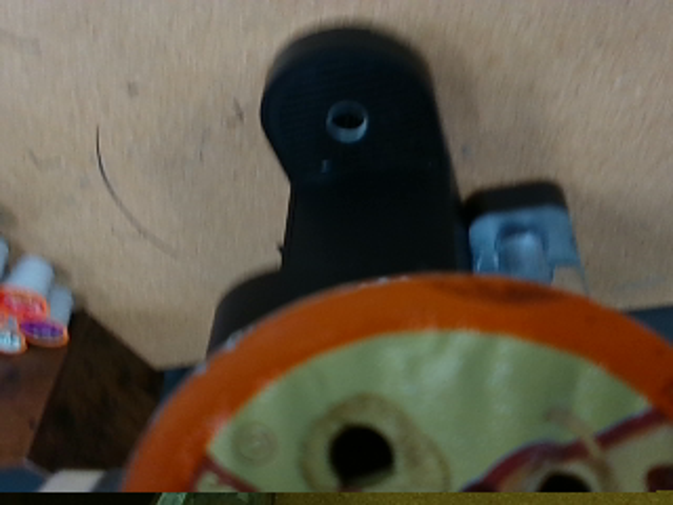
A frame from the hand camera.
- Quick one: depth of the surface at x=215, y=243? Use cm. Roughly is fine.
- 59 cm
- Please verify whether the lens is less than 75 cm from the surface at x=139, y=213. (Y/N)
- Y
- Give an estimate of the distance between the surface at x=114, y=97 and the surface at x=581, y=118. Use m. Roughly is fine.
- 0.33 m
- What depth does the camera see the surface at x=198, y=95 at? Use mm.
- 459 mm
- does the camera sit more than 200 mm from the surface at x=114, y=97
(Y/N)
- Y
